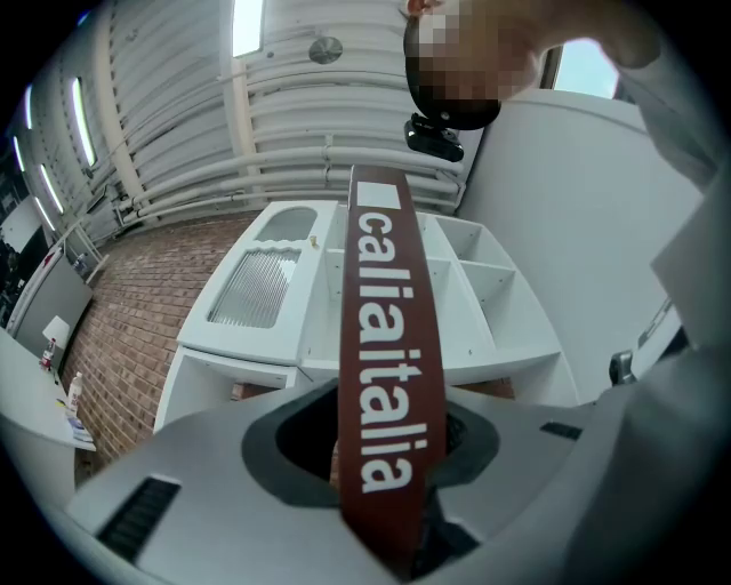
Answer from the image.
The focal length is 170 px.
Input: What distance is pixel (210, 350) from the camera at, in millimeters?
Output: 260mm or so.
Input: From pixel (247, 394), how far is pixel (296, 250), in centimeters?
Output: About 50.8cm.
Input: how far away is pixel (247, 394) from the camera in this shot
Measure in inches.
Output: It's roughly 18.3in from the lens.
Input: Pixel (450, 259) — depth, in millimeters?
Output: Approximately 504mm.
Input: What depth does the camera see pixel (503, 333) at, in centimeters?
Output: 56.0cm, roughly.
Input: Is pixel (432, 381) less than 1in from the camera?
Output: no
